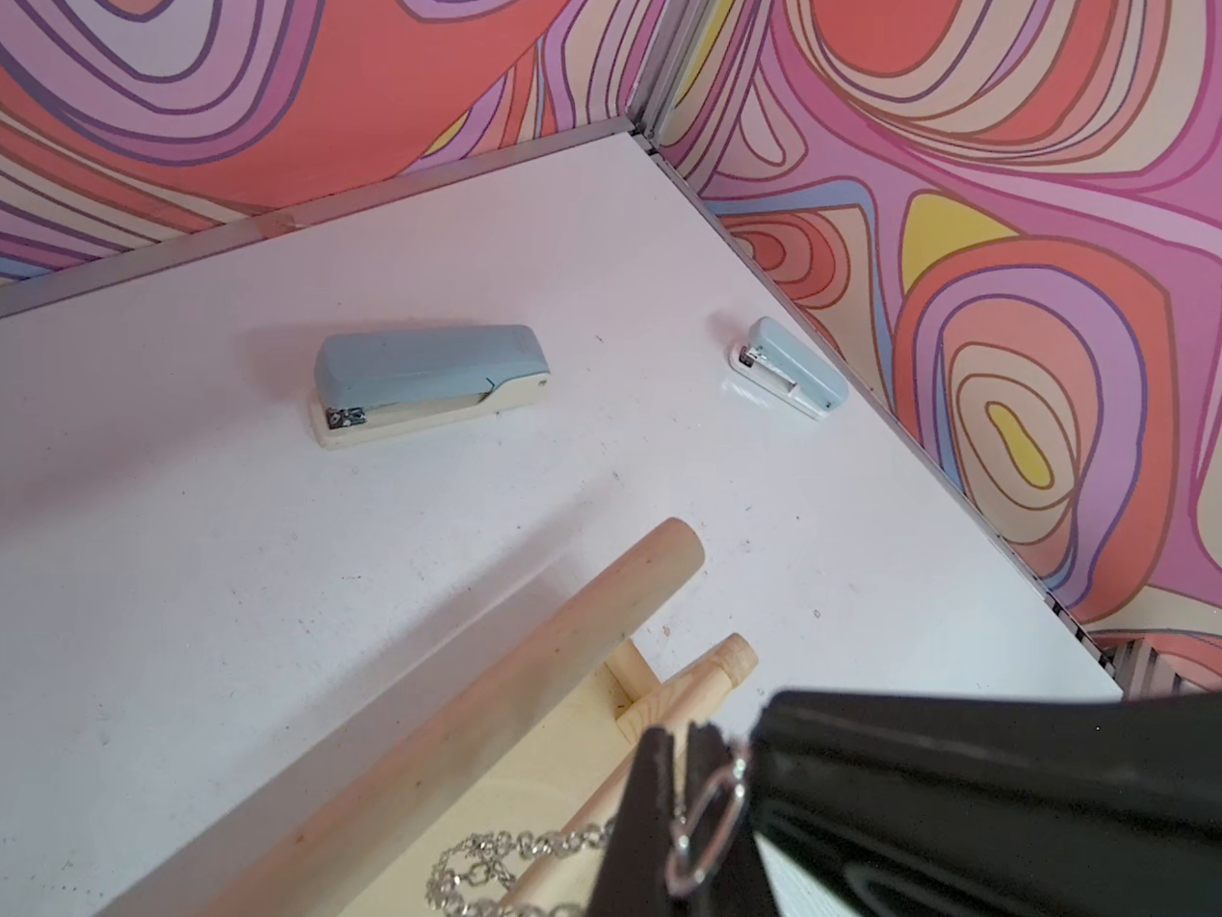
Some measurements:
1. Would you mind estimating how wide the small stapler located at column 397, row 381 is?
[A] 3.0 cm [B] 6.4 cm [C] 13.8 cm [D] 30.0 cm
[B] 6.4 cm
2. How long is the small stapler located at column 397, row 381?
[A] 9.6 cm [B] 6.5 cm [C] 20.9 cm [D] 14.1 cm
[D] 14.1 cm
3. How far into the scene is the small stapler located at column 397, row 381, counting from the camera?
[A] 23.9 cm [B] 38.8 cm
[B] 38.8 cm
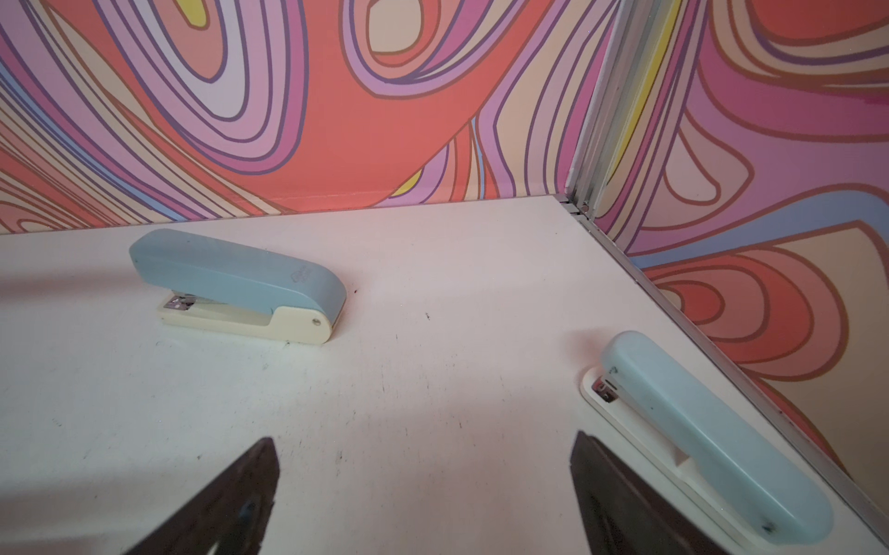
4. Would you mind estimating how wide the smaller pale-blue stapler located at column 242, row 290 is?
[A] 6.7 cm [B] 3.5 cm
[A] 6.7 cm
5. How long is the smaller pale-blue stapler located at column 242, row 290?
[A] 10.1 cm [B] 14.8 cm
[B] 14.8 cm
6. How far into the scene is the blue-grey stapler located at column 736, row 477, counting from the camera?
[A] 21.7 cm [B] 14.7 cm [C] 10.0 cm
[B] 14.7 cm
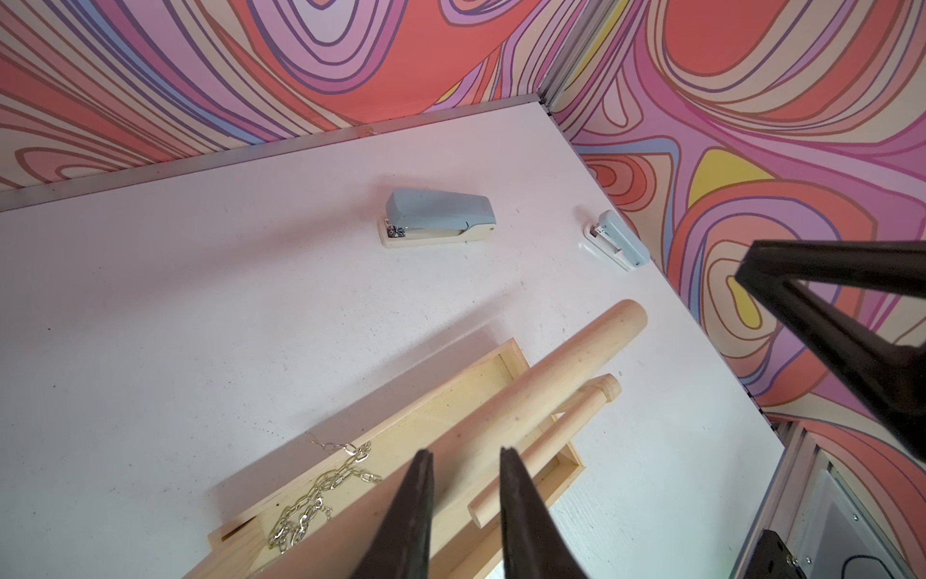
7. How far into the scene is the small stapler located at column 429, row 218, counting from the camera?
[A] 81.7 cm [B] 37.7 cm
[B] 37.7 cm
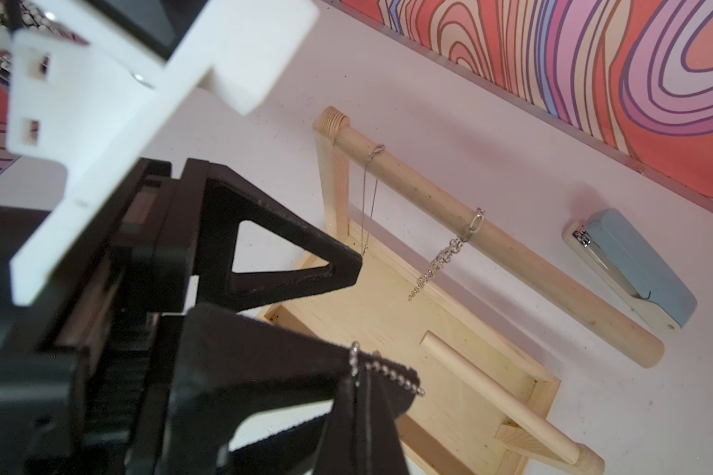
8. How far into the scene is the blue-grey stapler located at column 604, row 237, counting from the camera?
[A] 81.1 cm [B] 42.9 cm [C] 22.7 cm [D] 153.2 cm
[B] 42.9 cm
